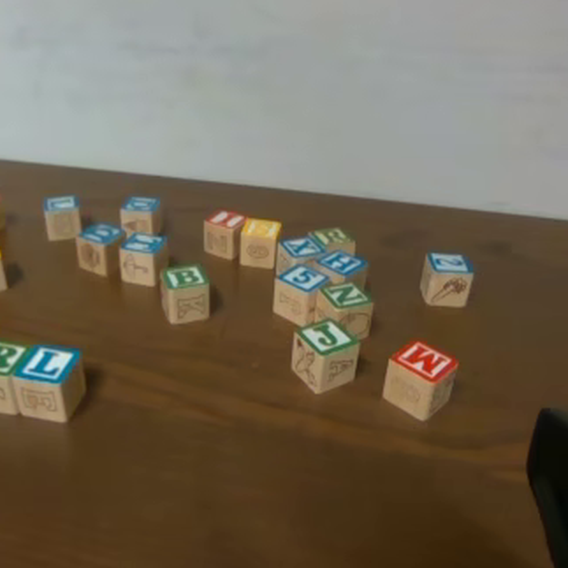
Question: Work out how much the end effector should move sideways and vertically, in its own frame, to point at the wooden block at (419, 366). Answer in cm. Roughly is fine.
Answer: Right: 11 cm, down: 12 cm

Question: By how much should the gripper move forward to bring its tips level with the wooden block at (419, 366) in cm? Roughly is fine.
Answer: About 21 cm

